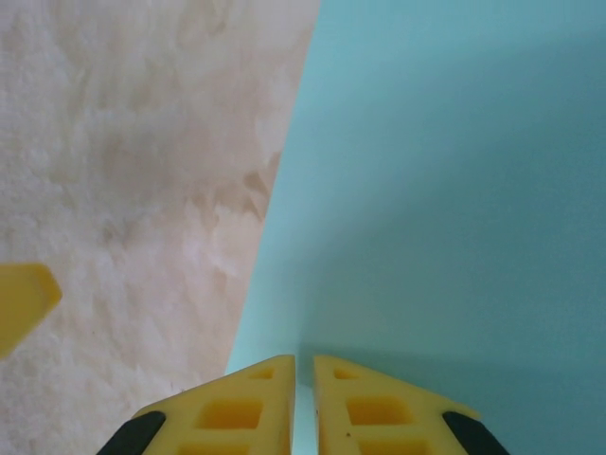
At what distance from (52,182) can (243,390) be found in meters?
0.28

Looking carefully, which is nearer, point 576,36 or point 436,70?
point 576,36

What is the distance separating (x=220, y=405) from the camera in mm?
70

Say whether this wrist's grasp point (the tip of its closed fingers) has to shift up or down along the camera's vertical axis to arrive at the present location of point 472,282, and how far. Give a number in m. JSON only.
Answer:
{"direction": "up", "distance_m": 0.020}

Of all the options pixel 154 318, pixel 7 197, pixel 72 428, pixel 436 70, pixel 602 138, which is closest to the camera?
pixel 602 138

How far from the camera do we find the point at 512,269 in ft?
0.34

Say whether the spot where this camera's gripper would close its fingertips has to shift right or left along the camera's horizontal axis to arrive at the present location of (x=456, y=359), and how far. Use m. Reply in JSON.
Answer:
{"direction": "right", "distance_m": 0.045}

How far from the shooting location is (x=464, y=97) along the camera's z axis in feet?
0.36

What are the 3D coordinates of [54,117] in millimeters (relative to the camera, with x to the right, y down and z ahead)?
(-180, -83, 266)

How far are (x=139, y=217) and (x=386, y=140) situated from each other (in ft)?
0.48

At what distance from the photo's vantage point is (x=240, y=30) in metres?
0.15

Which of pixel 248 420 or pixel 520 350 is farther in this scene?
pixel 520 350

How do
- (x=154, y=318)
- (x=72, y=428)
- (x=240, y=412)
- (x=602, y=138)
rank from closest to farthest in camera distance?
(x=240, y=412), (x=602, y=138), (x=154, y=318), (x=72, y=428)

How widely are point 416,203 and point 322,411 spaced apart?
0.241ft

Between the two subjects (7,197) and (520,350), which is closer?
(520,350)

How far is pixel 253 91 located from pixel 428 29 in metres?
0.07

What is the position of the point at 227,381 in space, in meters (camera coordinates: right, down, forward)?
(-0.015, 0.030, 0.075)

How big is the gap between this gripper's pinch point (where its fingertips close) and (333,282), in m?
0.04

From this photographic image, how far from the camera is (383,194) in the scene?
12.4 centimetres

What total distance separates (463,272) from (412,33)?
0.253 feet

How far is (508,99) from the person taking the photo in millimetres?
104

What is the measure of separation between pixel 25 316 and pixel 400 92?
4.97 inches

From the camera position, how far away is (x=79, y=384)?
269 millimetres

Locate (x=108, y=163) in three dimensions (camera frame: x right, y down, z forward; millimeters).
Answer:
(-117, -41, 223)

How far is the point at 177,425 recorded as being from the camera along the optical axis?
0.06 meters

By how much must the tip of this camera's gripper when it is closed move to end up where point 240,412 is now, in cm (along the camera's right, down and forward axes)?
(-1.3, 0.0, -2.2)

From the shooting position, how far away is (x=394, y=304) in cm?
11.9
